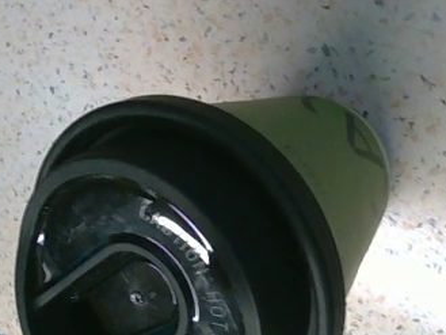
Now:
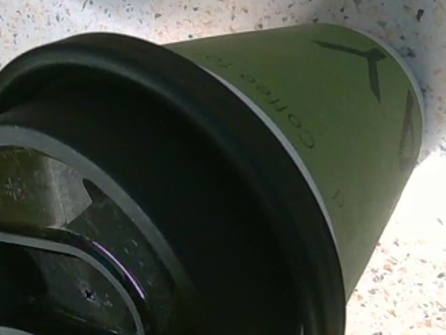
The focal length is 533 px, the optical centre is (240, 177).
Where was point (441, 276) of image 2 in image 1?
[399, 327]
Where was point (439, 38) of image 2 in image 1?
[381, 133]
